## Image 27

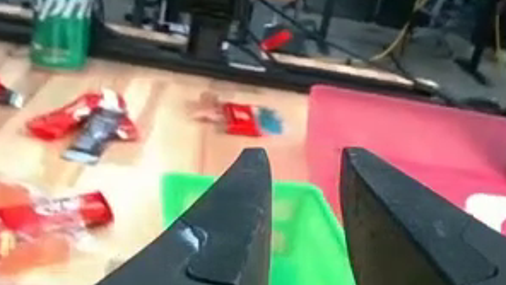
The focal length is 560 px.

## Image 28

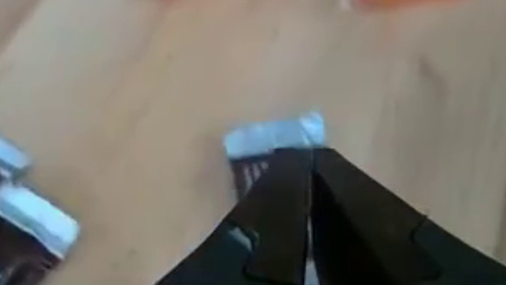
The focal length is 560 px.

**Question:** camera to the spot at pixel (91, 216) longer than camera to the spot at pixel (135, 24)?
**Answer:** No

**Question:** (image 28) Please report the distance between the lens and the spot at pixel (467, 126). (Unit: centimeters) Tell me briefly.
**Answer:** Estimated at 18.3 cm.

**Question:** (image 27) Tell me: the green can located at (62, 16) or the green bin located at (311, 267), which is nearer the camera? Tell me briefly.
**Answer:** The green bin.

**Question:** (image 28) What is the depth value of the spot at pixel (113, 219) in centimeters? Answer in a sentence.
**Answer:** Its depth is about 17.4 cm.

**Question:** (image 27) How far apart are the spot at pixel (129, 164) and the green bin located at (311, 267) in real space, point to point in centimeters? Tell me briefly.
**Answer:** Just about 20.3 cm.

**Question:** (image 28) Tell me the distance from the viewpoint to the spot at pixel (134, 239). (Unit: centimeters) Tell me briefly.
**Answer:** Looks like 17.1 cm.

